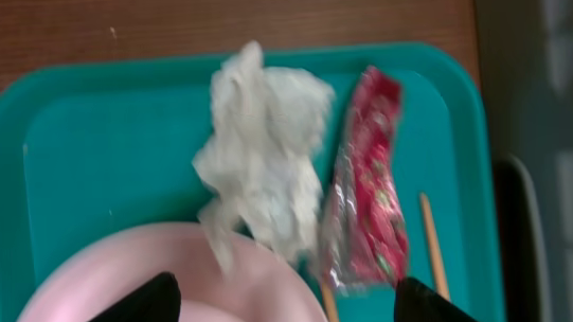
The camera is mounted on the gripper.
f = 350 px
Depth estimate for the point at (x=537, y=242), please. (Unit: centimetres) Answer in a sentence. Seen from the camera, the point at (x=537, y=242) lies at a depth of 20.6 centimetres.
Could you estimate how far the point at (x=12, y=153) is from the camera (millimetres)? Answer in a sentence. Looking through the camera, the point at (x=12, y=153) is about 203 millimetres away.
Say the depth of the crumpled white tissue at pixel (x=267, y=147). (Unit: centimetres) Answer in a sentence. Measured from the camera, the crumpled white tissue at pixel (x=267, y=147) is 19.3 centimetres away.
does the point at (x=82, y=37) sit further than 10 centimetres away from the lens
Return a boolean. true
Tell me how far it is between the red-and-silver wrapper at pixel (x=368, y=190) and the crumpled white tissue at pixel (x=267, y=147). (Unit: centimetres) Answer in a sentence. The crumpled white tissue at pixel (x=267, y=147) lies at a distance from the red-and-silver wrapper at pixel (x=368, y=190) of about 6.6 centimetres.
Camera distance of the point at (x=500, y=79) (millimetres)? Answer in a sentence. The z-distance from the camera to the point at (x=500, y=79) is 228 millimetres.
